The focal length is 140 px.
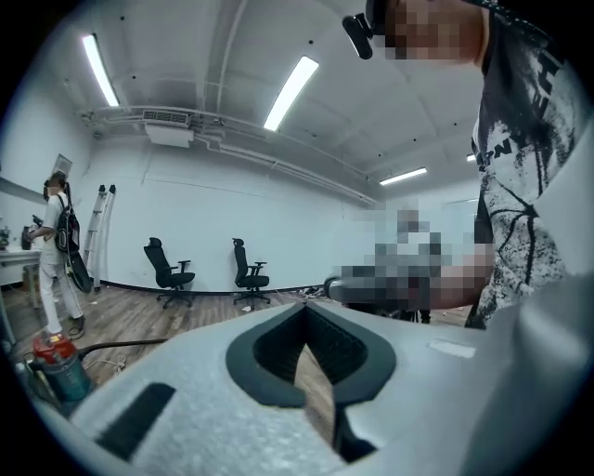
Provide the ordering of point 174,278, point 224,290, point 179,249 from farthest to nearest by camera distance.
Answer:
1. point 224,290
2. point 179,249
3. point 174,278

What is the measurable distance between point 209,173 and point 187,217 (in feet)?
3.16

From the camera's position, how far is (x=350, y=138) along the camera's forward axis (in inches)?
114.70

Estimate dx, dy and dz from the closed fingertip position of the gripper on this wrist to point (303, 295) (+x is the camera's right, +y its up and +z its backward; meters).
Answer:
(0.043, -1.207, -2.779)

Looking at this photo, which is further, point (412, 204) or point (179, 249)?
point (412, 204)

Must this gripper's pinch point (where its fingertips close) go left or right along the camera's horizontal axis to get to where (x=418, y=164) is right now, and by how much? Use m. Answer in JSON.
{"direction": "right", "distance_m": 3.340}

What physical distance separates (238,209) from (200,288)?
67.86 inches

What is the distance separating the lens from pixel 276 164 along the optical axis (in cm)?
264.0

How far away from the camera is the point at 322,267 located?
3710 mm

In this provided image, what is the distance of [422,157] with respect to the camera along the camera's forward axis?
2.78 metres

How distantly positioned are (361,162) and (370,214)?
198.9 centimetres

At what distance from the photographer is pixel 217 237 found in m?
2.45

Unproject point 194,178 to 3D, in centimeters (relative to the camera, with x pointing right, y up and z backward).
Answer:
(-207.1, 111.3, -222.6)

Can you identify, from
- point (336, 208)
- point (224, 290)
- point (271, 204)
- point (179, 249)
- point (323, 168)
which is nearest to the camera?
point (179, 249)

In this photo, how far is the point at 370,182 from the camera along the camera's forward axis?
447.3 centimetres

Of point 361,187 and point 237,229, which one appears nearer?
point 237,229

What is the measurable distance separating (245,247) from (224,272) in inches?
25.59

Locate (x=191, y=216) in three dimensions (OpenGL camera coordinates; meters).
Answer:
(-2.040, 0.378, -2.213)

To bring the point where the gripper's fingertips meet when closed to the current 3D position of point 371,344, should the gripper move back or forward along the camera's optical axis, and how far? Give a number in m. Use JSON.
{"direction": "back", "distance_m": 0.056}

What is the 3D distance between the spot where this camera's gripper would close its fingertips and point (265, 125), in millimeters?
2376

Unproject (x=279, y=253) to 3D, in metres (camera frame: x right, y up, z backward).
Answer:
(-0.486, -0.377, -3.104)

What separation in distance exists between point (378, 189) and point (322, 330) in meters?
5.63

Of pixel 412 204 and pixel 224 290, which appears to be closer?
pixel 224 290

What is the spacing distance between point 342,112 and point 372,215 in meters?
3.70

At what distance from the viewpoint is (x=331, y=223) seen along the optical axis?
155.63 inches

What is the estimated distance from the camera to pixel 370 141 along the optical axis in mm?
2879

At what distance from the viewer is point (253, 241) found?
110.79 inches
